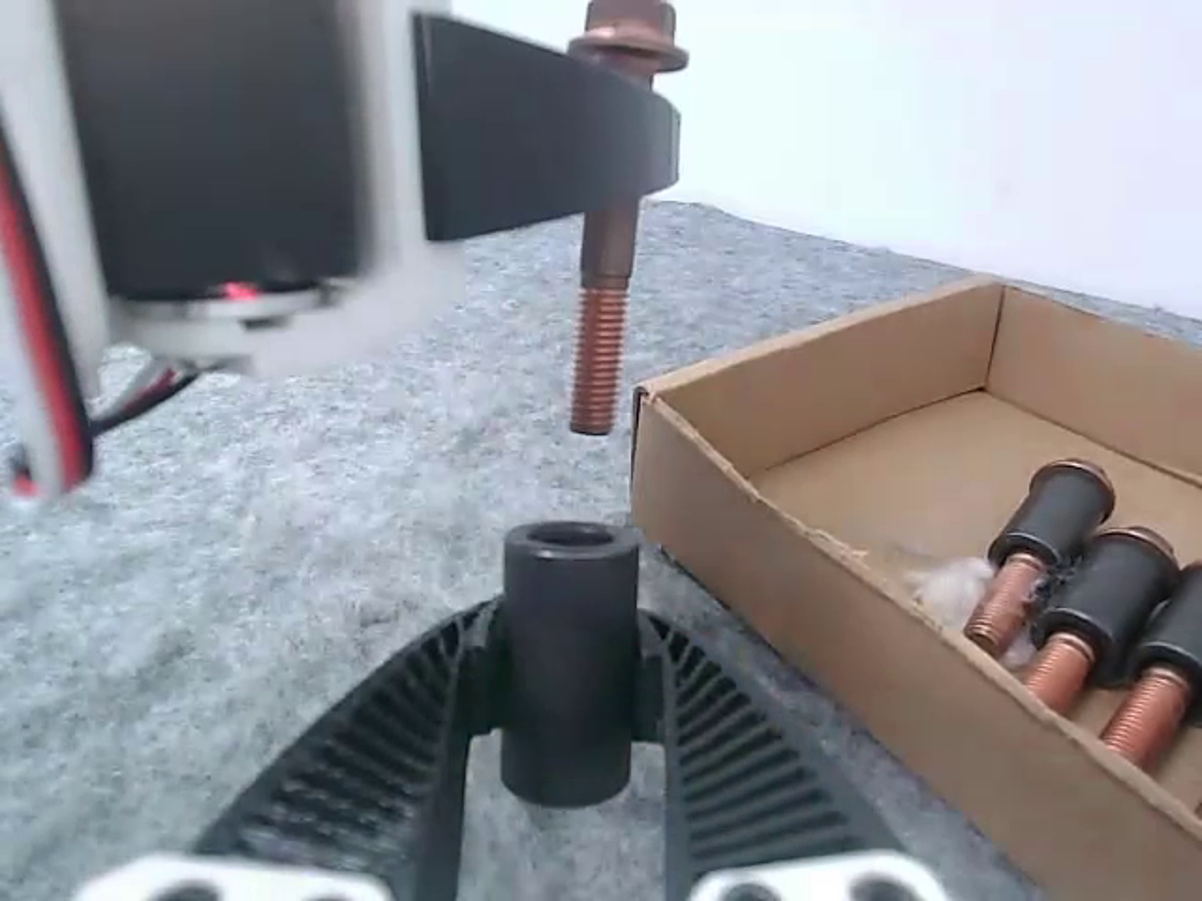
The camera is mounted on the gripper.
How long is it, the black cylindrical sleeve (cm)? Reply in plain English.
4.0 cm end to end.
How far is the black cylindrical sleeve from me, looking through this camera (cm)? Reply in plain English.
Depth: 11.5 cm.
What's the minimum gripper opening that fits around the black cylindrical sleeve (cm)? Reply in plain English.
Approximately 1.8 cm.
